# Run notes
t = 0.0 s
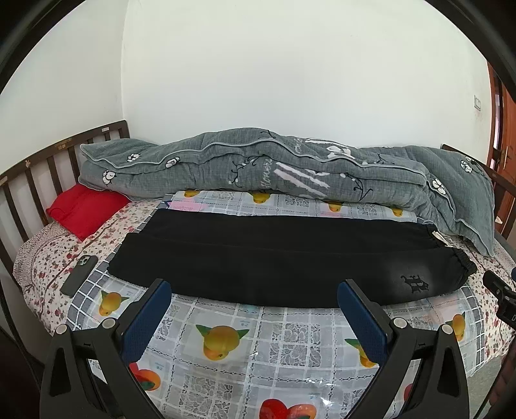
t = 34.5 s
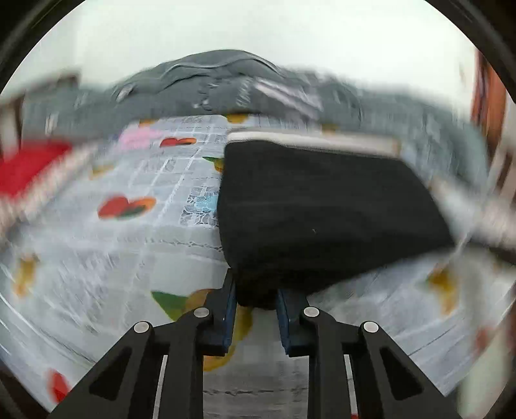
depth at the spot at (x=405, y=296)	13.9cm.
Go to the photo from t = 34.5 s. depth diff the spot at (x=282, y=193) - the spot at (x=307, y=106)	-23.3cm.
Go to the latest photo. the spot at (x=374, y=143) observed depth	47.9cm.
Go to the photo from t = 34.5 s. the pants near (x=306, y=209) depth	17.0cm.
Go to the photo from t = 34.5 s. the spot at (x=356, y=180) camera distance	21.7cm.
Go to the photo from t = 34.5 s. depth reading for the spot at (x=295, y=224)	15.4cm.
